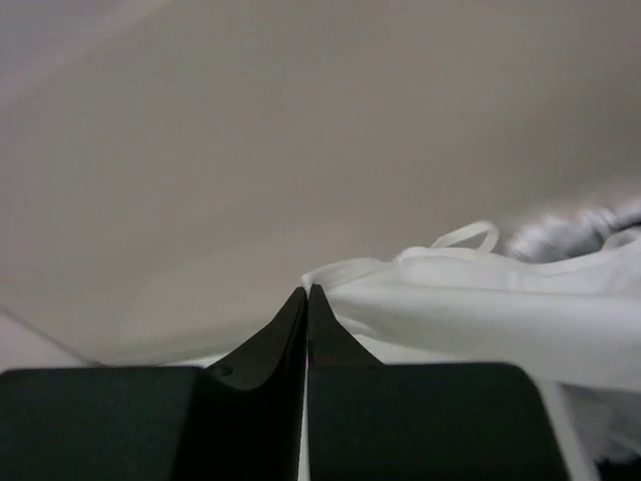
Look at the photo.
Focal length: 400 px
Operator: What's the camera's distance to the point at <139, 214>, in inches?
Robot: 22.1 inches
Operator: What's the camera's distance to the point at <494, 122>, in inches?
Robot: 16.6 inches
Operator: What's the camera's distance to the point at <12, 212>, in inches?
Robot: 23.0 inches
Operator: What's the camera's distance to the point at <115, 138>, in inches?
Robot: 18.6 inches
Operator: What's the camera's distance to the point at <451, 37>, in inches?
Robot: 14.3 inches
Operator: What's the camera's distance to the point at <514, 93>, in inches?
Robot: 15.6 inches
